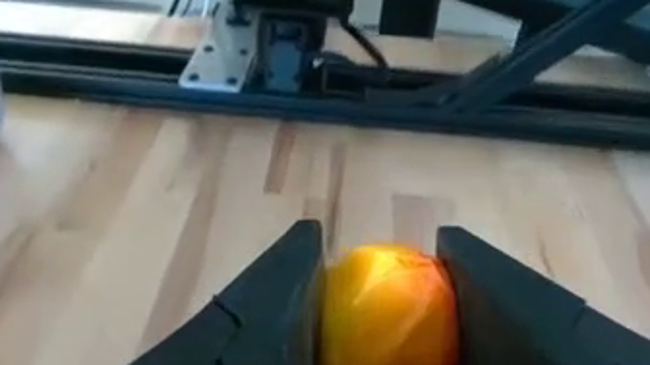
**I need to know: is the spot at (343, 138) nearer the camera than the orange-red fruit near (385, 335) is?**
no

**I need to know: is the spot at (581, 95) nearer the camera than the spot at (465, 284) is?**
no

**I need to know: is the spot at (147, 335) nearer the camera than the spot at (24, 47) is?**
yes

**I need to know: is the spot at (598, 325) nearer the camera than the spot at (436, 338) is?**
yes

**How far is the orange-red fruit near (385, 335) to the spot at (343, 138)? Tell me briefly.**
They're about 39.8 centimetres apart.

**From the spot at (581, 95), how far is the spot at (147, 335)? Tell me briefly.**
Straight line: 39.9 centimetres.

